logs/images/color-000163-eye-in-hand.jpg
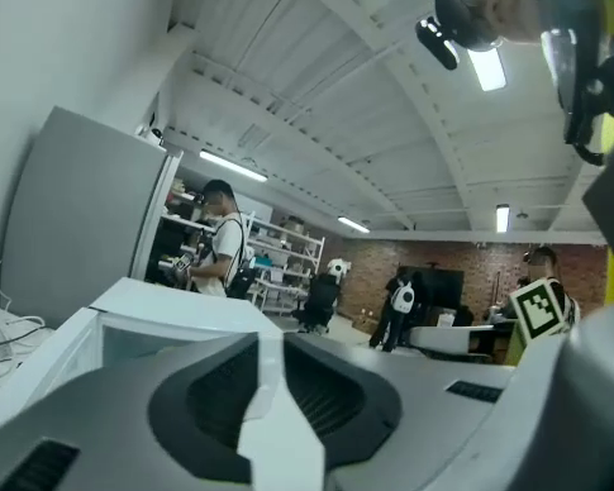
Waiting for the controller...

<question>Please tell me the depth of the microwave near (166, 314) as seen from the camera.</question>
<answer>I'd say 0.34 m.</answer>
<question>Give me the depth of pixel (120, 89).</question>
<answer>About 0.64 m from the camera.</answer>
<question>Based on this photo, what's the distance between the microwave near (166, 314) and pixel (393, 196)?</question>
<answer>It's about 4.10 m.</answer>
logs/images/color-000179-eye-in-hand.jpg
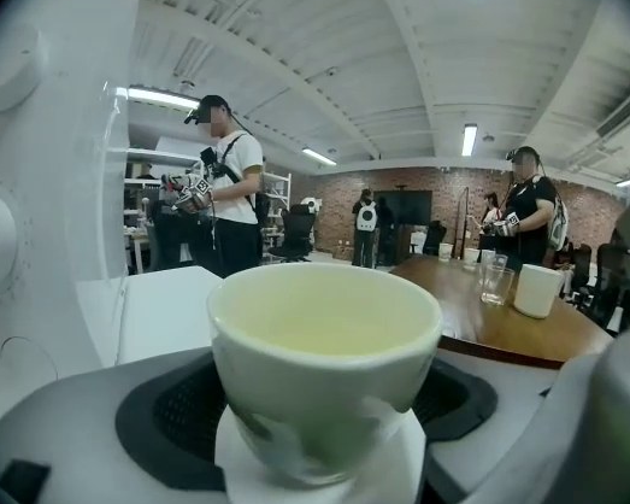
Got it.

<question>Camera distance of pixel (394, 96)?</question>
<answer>2.10 m from the camera.</answer>
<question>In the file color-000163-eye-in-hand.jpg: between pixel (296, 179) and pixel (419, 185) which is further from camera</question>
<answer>Looks like pixel (296, 179).</answer>
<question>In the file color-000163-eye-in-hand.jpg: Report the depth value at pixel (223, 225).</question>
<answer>Maybe 1.13 m.</answer>
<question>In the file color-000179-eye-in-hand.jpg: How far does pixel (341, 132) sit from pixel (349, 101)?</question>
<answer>It comes to 1.11 m.</answer>
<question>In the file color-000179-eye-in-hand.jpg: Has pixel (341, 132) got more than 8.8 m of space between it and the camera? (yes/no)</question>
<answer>no</answer>
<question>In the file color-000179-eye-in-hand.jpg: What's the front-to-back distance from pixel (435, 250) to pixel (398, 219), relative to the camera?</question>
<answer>Approximately 0.62 m.</answer>
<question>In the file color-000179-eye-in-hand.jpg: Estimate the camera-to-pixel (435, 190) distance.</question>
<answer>It's about 3.67 m away.</answer>
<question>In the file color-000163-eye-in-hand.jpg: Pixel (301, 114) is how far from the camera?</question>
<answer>The camera is 2.00 m from pixel (301, 114).</answer>
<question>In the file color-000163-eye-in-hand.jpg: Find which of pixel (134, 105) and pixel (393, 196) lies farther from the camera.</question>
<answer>Pixel (393, 196) sits farther back.</answer>
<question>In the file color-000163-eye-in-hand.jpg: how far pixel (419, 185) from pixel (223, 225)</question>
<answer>roughly 3.25 m</answer>
